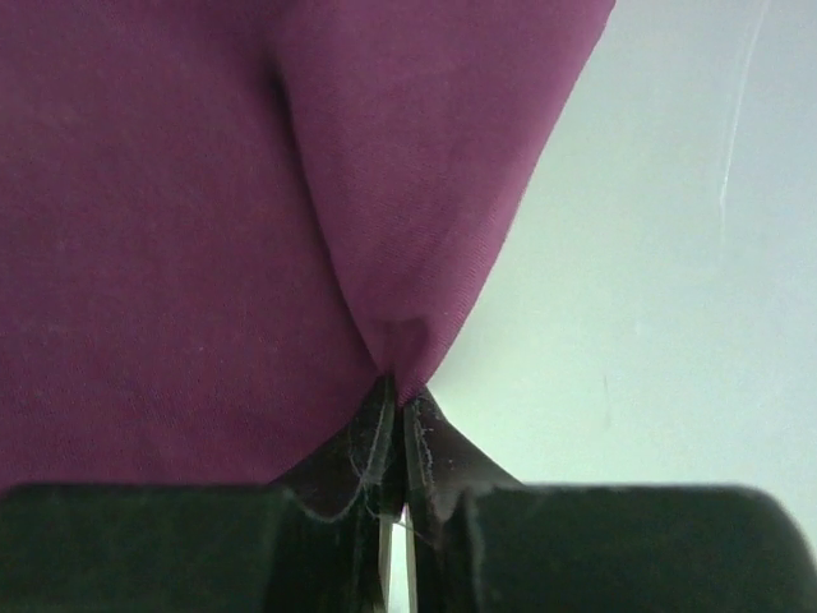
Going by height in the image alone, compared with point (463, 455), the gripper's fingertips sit higher.
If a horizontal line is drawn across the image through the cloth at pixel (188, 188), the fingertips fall below it.
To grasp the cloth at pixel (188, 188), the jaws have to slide left.
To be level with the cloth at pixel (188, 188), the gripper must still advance 6.1 centimetres.
